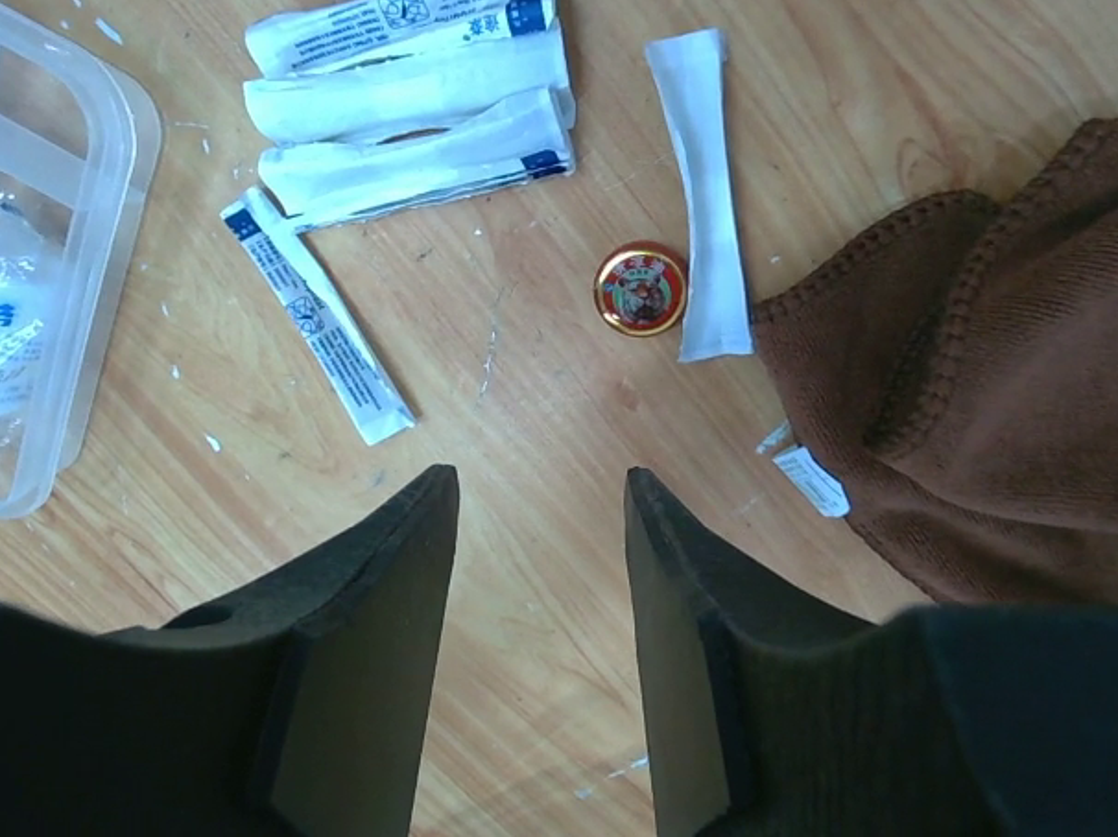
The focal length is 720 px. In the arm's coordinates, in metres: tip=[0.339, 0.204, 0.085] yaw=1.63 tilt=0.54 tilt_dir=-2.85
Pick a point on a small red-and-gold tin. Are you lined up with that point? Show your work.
Small red-and-gold tin: pixel (642, 275)
Going straight down, the gripper lands at: (579, 377)
Gap right in the picture ≈ 0.018 m
Gap up in the picture ≈ 0.032 m
Picture right, in the arm's axes = (cos(yaw), sin(yaw)) = (cos(1.63), sin(1.63)) = (-0.059, 0.998)
Picture up, in the arm's axes = (-sin(yaw), cos(yaw)) = (-0.998, -0.059)
Move = gap right * picture right + gap up * picture up = 0.018 * (-0.059, 0.998) + 0.032 * (-0.998, -0.059) = (-0.033, 0.016) m
Goal = tip + move = (0.339, 0.204) + (-0.033, 0.016) = (0.306, 0.220) m
Distance to move = sqrt((-0.033)^2 + 0.016^2) = 0.037 m
Lined up (within 0.02 m)? 0.037 >= 0.02, so no
